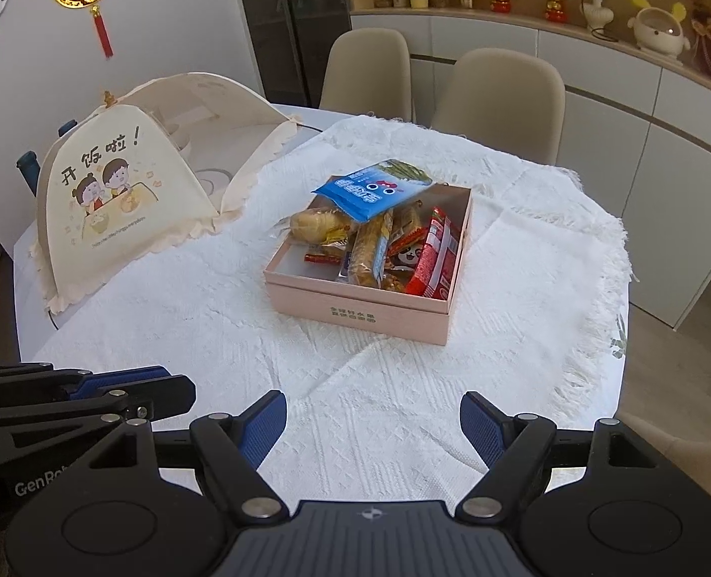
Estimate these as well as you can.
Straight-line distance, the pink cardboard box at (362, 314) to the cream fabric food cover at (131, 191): 0.464 m.
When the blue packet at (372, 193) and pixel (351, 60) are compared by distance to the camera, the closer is the blue packet at (372, 193).
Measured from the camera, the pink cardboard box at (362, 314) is 0.378 m away.
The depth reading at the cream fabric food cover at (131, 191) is 0.540 m.
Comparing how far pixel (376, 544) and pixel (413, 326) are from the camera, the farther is pixel (413, 326).
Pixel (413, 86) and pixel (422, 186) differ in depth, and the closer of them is pixel (422, 186).
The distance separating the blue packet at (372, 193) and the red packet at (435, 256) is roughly 0.099 m.
